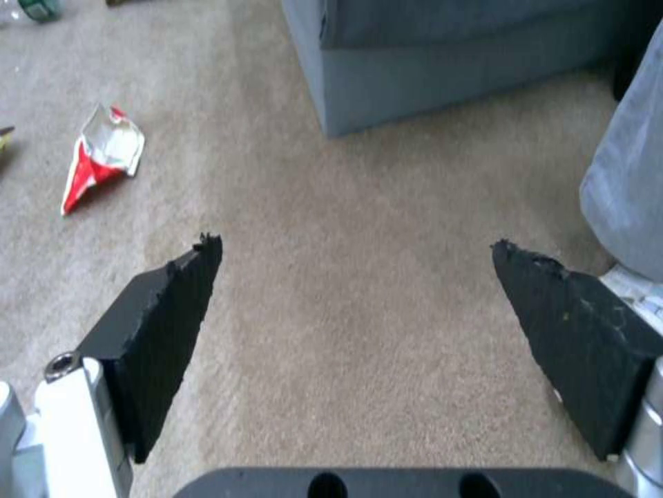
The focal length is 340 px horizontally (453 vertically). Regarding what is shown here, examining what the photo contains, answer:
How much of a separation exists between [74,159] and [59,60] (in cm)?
32.3

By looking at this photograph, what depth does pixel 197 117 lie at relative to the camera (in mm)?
593

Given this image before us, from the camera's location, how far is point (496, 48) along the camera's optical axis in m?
0.503

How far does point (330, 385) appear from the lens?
0.359 m

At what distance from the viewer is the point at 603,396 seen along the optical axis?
84 millimetres

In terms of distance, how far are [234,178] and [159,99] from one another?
24.3cm

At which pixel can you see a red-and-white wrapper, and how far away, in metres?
(103, 156), 0.507 metres

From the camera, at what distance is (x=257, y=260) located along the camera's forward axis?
0.441 m

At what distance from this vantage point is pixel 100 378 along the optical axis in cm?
6.3

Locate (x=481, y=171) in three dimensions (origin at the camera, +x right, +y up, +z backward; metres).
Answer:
(0.218, 0.086, -0.493)

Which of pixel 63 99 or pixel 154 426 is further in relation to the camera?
pixel 63 99

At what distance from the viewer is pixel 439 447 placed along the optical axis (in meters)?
0.326

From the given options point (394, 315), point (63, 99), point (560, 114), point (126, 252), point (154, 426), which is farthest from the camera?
point (63, 99)

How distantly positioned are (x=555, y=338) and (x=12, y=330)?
0.563 m

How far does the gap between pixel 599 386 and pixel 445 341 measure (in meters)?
0.301

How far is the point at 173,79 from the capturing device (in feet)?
2.157

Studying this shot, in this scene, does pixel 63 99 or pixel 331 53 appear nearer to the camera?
pixel 331 53

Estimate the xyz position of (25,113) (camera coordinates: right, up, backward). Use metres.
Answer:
(-0.578, 0.193, -0.631)
